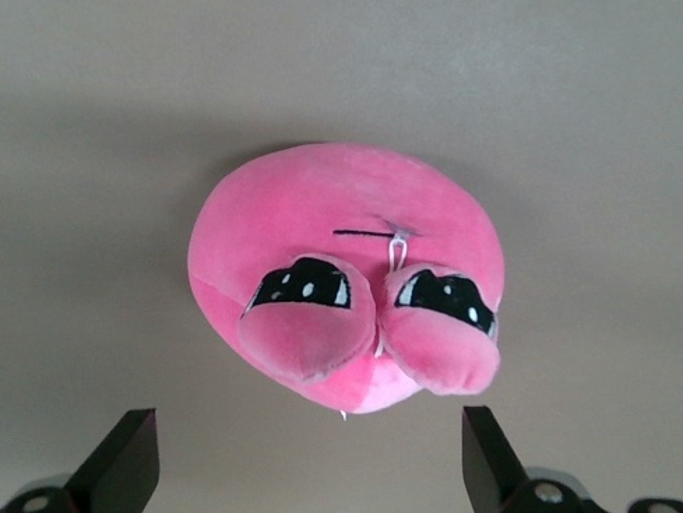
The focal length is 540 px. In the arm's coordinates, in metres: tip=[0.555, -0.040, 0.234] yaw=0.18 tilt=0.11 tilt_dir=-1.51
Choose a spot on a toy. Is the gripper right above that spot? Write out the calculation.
Toy: pixel (347, 266)
Where the gripper would land: (317, 349)
Offset right in the picture ≈ 0.012 m
Offset up in the picture ≈ 0.021 m
Picture right, in the arm's axes = (cos(yaw), sin(yaw)) = (cos(0.18), sin(0.18)) = (0.984, 0.179)
Picture up, in the arm's axes = (-sin(yaw), cos(yaw)) = (-0.179, 0.984)
Move = offset right · picture right + offset up · picture up = 0.012 · (0.984, 0.179) + 0.021 · (-0.179, 0.984) = (0.008, 0.023) m
Target = tip + move = (0.555, -0.040) + (0.008, 0.023) = (0.563, -0.017) m
Distance to move = √(0.008² + 0.023²) = 0.024 m
Lined up (within 0.02 m)? 0.024 ≥ 0.02, so no
